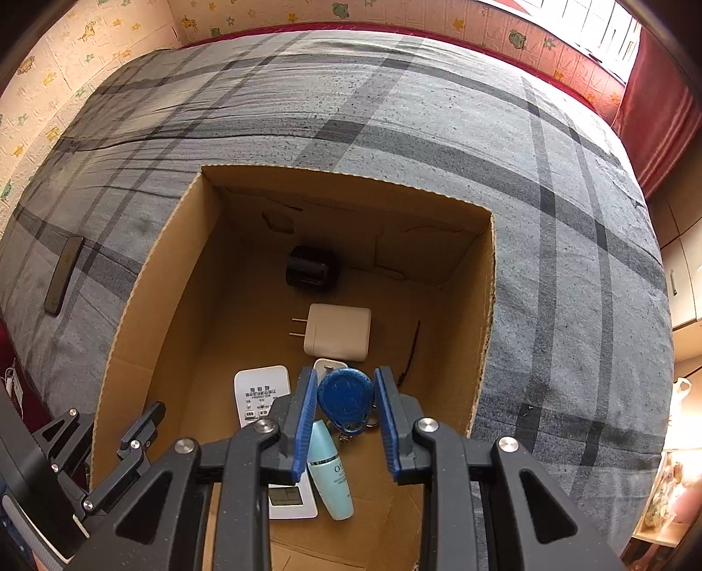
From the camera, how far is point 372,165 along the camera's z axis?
0.293 meters

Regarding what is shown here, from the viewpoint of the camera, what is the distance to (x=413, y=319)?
234 mm

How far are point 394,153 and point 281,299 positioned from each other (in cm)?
23.0

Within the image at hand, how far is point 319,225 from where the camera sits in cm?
20.5

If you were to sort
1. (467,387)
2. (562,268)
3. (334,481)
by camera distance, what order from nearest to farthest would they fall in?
(467,387), (334,481), (562,268)

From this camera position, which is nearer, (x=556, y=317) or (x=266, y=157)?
(x=556, y=317)

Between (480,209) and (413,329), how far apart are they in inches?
4.78

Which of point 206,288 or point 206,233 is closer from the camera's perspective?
point 206,233

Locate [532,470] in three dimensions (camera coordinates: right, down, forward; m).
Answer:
(0.051, 0.045, 0.050)

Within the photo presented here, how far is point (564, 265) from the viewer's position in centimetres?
24.5

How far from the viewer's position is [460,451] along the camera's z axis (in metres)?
0.062

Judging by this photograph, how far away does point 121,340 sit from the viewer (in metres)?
0.129

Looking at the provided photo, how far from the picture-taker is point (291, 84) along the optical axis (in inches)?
14.89

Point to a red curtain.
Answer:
[658,118]

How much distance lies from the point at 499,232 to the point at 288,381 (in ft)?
0.866

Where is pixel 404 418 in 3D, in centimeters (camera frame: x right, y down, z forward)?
(1.8, 3.6, 7.8)

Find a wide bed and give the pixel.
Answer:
(438, 131)

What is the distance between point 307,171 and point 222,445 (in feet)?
0.506

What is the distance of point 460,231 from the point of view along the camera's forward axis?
0.536 ft
